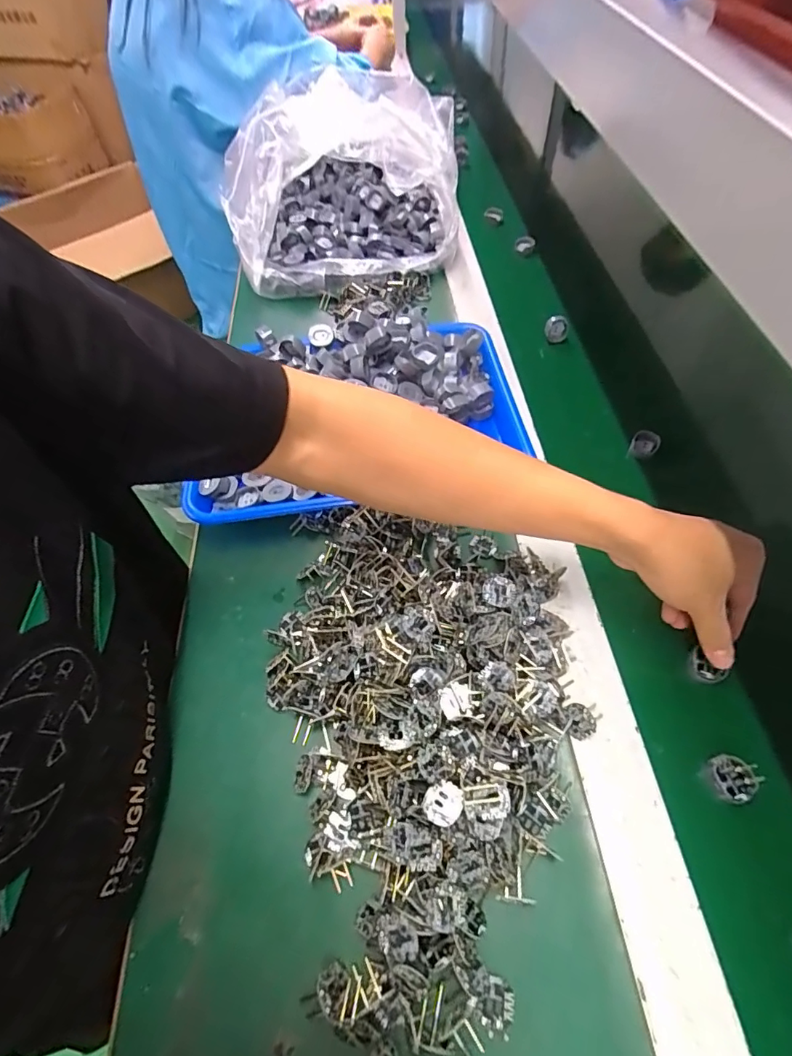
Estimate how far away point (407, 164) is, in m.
0.647
